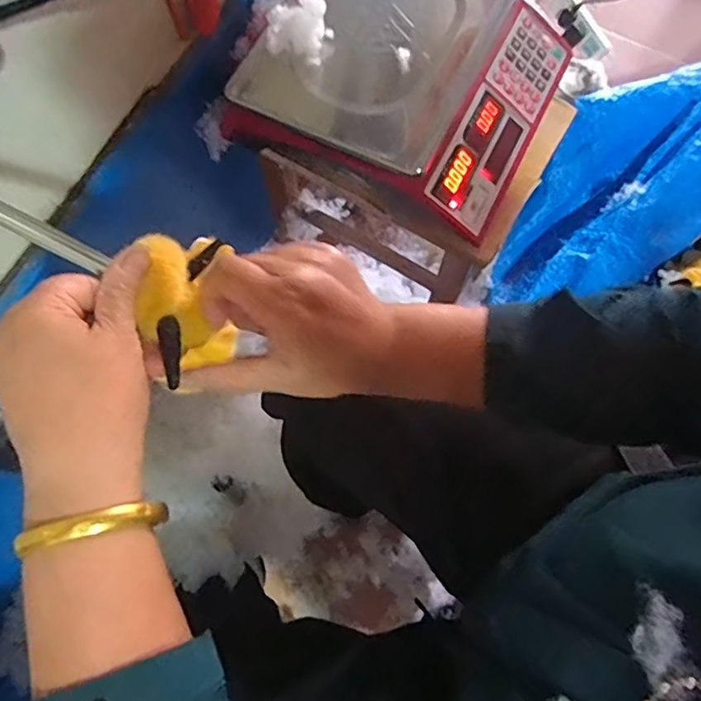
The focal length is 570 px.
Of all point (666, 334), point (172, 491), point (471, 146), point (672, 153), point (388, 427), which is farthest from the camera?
point (672, 153)

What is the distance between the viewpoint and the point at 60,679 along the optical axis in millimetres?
227

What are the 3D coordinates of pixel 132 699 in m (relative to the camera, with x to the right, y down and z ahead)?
(-0.084, 0.135, 0.225)

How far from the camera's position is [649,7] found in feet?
4.371

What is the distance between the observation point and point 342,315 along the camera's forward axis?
0.317 meters

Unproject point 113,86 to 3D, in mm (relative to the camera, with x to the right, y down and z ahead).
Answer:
(-219, -244, 527)

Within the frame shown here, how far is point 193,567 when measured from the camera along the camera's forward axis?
28.96 inches

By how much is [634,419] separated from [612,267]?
705 millimetres

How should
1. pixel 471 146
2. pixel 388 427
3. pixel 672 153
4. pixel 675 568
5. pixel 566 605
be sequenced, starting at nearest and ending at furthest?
pixel 675 568
pixel 566 605
pixel 388 427
pixel 471 146
pixel 672 153

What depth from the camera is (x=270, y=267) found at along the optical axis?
0.308 meters

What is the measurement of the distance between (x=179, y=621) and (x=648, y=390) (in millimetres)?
289

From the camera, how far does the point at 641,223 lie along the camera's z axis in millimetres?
982

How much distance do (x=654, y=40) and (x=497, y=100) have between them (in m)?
1.027

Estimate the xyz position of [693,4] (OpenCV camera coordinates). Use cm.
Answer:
(82.0, -82.6, 133.5)

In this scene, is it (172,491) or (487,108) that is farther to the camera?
(172,491)

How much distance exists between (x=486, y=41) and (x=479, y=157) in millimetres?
146

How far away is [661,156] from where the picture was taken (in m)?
1.043

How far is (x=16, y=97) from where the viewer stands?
0.434m

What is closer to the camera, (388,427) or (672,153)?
(388,427)

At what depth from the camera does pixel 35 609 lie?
0.772ft

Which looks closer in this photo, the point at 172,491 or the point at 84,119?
the point at 84,119

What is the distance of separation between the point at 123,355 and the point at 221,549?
54.8 centimetres

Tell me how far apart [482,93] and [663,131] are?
0.655 metres
